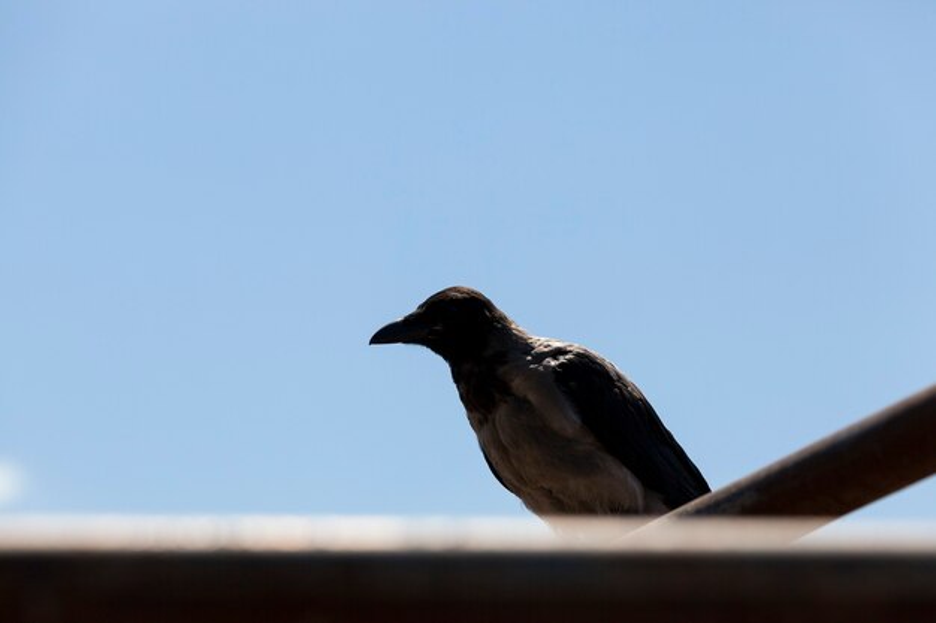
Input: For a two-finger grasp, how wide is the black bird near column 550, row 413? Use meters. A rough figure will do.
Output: About 0.1 meters.
